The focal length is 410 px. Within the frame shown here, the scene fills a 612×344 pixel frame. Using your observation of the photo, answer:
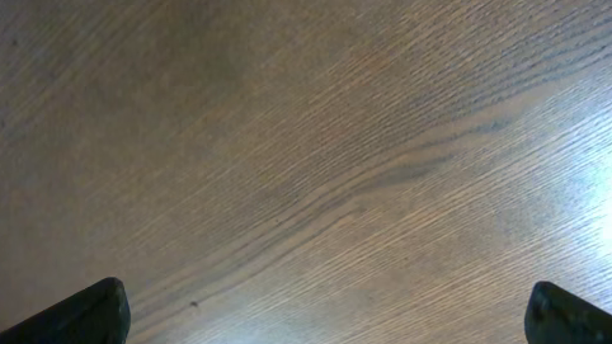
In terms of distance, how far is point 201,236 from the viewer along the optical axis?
287mm

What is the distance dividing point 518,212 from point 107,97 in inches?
10.48

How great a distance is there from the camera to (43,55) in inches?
10.74

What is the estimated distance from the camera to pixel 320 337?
0.29 meters

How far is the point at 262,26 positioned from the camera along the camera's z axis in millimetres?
236

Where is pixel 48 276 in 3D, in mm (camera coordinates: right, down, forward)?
(-197, 80, 328)

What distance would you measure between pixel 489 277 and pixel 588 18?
156 millimetres

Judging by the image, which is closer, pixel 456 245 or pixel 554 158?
pixel 554 158

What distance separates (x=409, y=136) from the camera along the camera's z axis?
0.775 ft

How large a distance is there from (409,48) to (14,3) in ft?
0.83

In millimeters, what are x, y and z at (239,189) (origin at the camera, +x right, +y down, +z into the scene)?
(-43, 11, 270)

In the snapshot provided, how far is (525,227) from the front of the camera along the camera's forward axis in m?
0.24

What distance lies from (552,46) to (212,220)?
228 millimetres

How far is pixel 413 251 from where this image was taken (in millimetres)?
257

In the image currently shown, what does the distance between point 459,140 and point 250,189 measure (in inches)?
5.18

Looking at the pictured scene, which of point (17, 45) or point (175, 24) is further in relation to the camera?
point (17, 45)

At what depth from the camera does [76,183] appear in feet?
0.97

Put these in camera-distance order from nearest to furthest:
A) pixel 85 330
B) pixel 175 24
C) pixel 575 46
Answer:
1. pixel 85 330
2. pixel 575 46
3. pixel 175 24

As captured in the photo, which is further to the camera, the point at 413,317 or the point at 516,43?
the point at 413,317

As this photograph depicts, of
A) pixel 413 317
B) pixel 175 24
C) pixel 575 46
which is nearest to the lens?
pixel 575 46

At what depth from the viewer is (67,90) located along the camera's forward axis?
27.6cm

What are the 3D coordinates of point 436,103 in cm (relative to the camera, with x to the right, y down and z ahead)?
(7.4, -3.9, 22.8)

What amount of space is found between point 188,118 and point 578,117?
227mm
